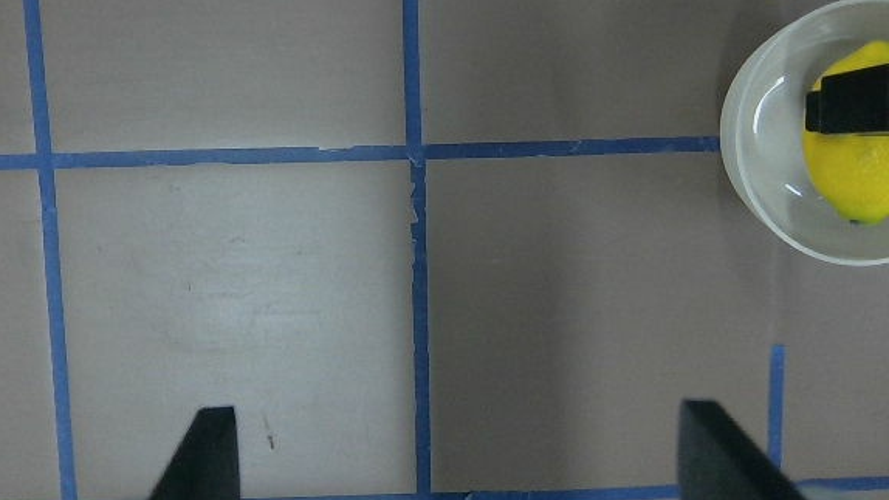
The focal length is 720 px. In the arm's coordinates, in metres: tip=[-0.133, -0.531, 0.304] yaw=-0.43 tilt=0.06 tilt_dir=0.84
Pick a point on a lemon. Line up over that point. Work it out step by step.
Lemon: pixel (846, 164)
Going straight down, the gripper lands at: (412, 220)
Offset right in the picture ≈ 0.243 m
Offset up in the picture ≈ 0.036 m
Picture right, in the arm's axes = (cos(yaw), sin(yaw)) = (cos(-0.43), sin(-0.43)) = (0.909, -0.417)
Picture up, in the arm's axes = (-sin(yaw), cos(yaw)) = (0.417, 0.909)
Move = offset right · picture right + offset up · picture up = 0.243 · (0.909, -0.417) + 0.036 · (0.417, 0.909) = (0.236, -0.069) m
New position = tip + move = (-0.133, -0.531) + (0.236, -0.069) = (0.103, -0.600) m
Distance to move = √(0.236² + (-0.069)²) = 0.246 m
Lined up before moving (within 0.02 m)? 0.246 ≥ 0.02, so no
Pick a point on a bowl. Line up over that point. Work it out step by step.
Bowl: pixel (767, 95)
Going straight down, the gripper lands at: (412, 220)
Offset right in the picture ≈ 0.231 m
Offset up in the picture ≈ 0.077 m
Picture right, in the arm's axes = (cos(yaw), sin(yaw)) = (cos(-0.43), sin(-0.43)) = (0.909, -0.417)
Picture up, in the arm's axes = (-sin(yaw), cos(yaw)) = (0.417, 0.909)
Move = offset right · picture right + offset up · picture up = 0.231 · (0.909, -0.417) + 0.077 · (0.417, 0.909) = (0.242, -0.026) m
New position = tip + move = (-0.133, -0.531) + (0.242, -0.026) = (0.109, -0.557) m
Distance to move = √(0.242² + (-0.026)²) = 0.243 m
Lined up before moving (within 0.02 m)? 0.243 ≥ 0.02, so no
